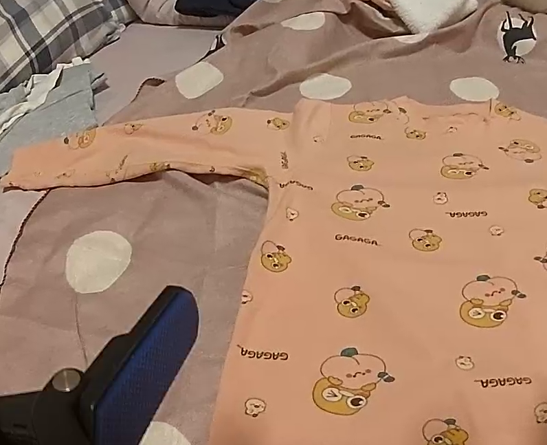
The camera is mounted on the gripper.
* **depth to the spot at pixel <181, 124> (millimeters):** 463
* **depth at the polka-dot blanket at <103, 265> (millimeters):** 330
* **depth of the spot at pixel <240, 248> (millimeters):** 328
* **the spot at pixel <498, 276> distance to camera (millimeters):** 267
